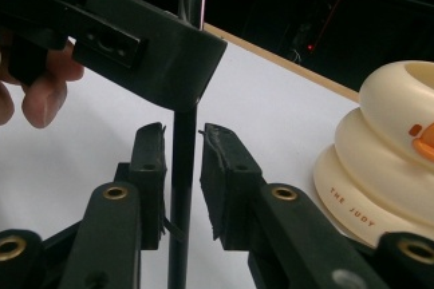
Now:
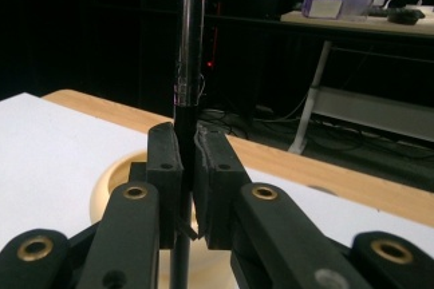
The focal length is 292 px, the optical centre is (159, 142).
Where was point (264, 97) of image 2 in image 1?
hidden
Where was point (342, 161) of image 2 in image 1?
hidden
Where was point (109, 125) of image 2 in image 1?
[263, 59]
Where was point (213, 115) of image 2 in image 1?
hidden
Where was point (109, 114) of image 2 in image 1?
[252, 52]
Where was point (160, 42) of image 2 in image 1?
[275, 6]
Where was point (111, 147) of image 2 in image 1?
[274, 79]
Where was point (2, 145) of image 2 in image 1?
hidden
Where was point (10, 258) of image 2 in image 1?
on the gripper
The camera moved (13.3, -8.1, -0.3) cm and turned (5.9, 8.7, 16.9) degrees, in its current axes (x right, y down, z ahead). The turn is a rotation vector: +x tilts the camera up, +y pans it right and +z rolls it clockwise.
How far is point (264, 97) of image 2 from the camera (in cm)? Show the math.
Same point in image 1: hidden, so can't triangulate
Depth ≈ 183.7 cm
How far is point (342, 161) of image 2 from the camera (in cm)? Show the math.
Same point in image 1: hidden, so can't triangulate
Depth ≈ 153.9 cm
